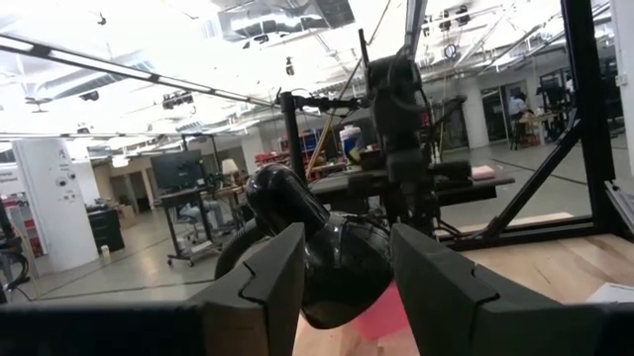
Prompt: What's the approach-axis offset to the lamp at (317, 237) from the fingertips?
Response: around 17.7cm

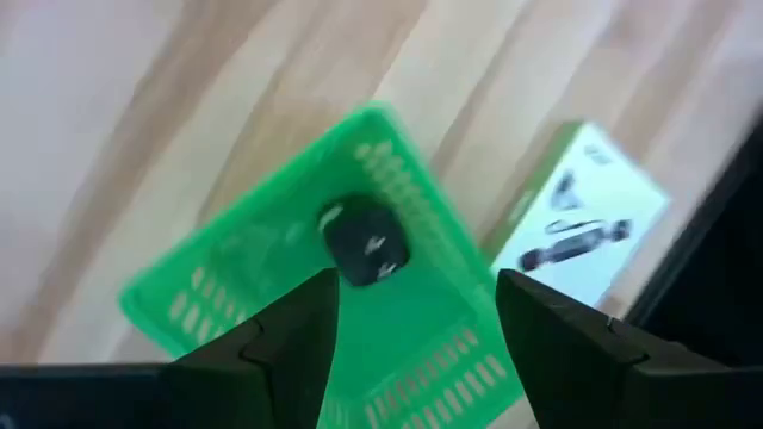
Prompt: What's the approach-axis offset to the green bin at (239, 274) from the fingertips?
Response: around 8.1cm

